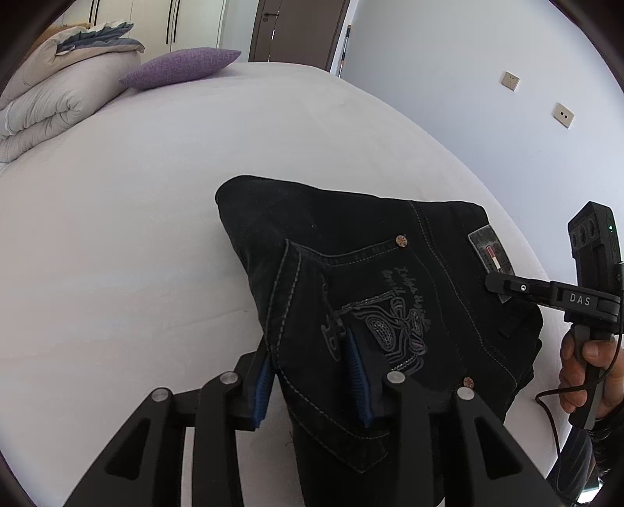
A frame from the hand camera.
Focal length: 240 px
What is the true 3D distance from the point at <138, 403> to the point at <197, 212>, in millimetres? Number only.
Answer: 168
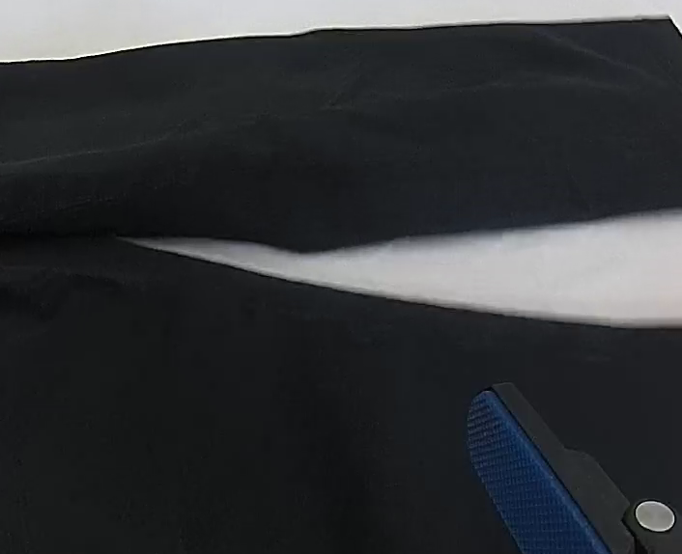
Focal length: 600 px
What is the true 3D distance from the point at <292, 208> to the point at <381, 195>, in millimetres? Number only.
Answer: 47
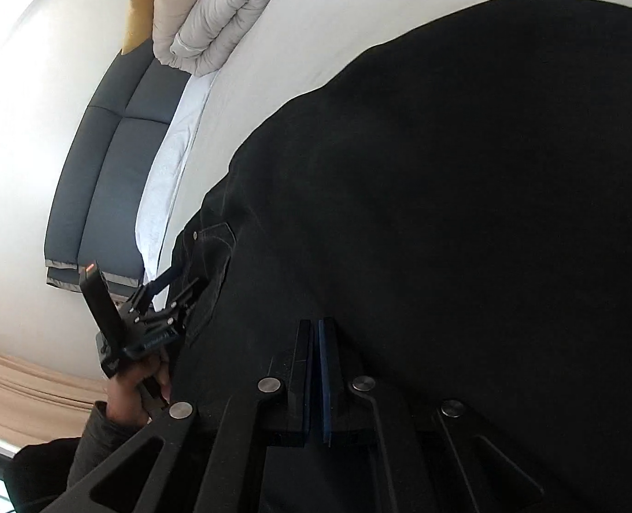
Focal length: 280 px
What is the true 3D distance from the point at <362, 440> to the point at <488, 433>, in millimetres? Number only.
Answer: 36
